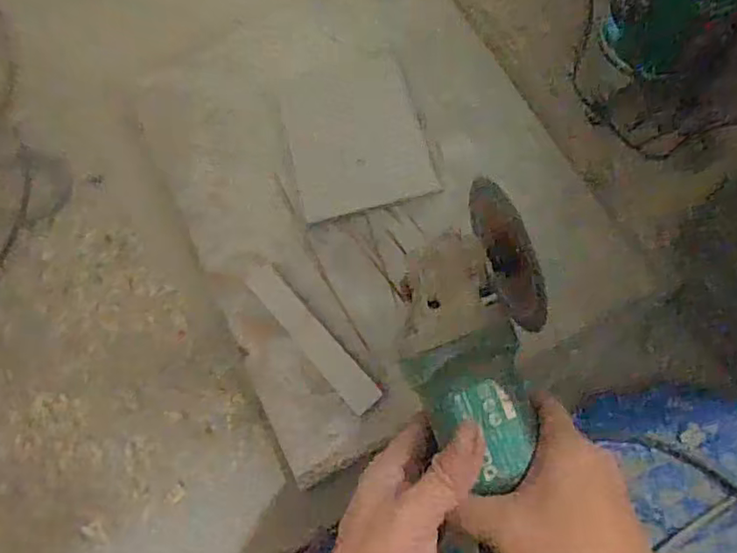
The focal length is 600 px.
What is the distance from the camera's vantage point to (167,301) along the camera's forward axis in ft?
1.777

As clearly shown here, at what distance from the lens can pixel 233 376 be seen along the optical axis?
513mm

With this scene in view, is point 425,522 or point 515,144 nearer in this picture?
point 425,522

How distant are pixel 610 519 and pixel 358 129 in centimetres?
38.6

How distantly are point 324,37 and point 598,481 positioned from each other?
1.521 feet

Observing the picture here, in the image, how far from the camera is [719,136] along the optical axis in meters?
0.499

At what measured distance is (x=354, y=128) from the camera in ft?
1.833

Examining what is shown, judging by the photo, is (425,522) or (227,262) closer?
(425,522)

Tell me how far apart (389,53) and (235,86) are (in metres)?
0.152

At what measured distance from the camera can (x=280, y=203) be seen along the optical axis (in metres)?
0.539

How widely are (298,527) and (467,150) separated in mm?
354

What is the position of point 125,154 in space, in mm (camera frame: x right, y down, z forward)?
(-236, -118, 580)

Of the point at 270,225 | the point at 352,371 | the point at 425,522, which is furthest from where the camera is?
the point at 270,225

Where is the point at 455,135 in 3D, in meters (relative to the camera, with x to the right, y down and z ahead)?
(0.080, -0.130, 0.550)

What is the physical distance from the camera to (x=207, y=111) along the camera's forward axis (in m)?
0.578

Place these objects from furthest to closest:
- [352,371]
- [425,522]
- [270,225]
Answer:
[270,225], [352,371], [425,522]

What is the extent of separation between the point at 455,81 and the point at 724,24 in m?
0.218

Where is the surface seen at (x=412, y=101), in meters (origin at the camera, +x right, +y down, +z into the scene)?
(0.042, -0.165, 0.563)

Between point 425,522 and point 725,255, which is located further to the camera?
point 725,255

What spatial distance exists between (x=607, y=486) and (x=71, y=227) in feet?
1.662

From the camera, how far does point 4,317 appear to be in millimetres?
553

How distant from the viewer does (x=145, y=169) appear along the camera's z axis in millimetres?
571

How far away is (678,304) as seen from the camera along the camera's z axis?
1.753 feet
